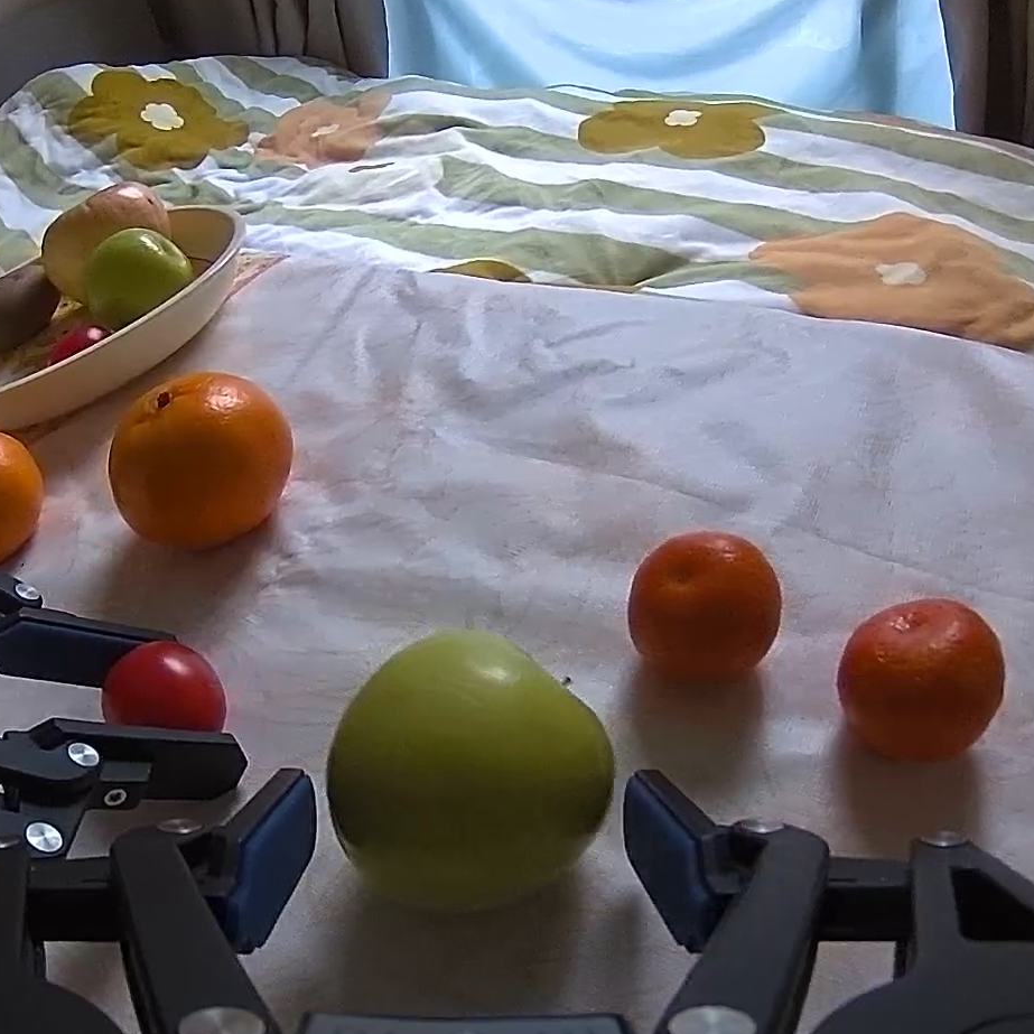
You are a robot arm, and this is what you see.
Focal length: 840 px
With x increasing rightward in the image, would sorting the list [the green fruit at <467, 772>, the small red tomato at <162, 686>] by ascending x leave it unchanged?
[a] no [b] yes
a
Moving the center of a region of interest from the green fruit at <467, 772> over to the small red tomato at <162, 686>, is the horizontal move to the left or right?
[a] left [b] right
a
Does the green fruit at <467, 772> miss out on being the less distant of it and the small red tomato at <162, 686> from the lens?
[a] no [b] yes
a
